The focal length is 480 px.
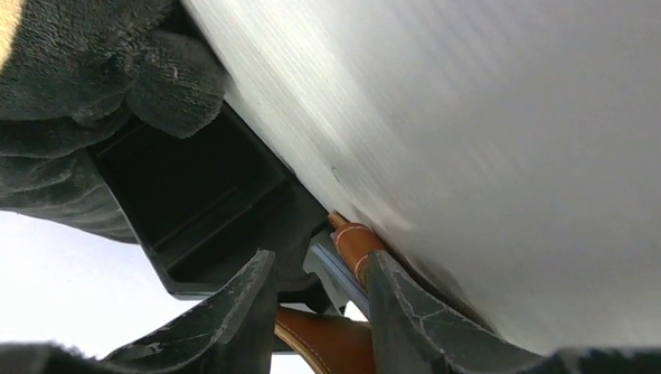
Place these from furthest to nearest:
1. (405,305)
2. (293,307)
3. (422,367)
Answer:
(293,307) → (405,305) → (422,367)

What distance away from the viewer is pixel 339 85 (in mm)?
102

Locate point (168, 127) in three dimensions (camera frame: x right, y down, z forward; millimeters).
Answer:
(-72, -26, 214)

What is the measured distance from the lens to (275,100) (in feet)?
0.54

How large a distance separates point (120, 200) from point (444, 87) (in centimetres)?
21.6

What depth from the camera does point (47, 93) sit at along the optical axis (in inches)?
7.19

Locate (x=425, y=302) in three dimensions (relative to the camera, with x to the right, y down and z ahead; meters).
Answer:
(0.019, 0.024, 0.098)

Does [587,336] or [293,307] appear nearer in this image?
[587,336]

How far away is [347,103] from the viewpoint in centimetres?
10.6

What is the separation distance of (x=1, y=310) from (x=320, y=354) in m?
0.74

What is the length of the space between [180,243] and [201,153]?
2.03 inches

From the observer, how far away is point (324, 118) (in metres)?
0.13

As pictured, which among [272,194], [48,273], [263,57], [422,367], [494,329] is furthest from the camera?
[48,273]

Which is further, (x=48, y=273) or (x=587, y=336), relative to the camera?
(x=48, y=273)

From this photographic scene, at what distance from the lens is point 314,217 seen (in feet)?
0.73

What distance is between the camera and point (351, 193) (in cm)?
15.7

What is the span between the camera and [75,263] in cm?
72.1

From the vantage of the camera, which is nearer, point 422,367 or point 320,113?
point 422,367

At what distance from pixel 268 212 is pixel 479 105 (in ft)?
0.57

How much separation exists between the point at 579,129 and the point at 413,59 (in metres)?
0.03

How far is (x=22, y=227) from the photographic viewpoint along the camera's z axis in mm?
720

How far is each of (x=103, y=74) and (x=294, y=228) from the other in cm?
10.0

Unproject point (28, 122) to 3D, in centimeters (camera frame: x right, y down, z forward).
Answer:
(-13.8, -2.9, 21.9)
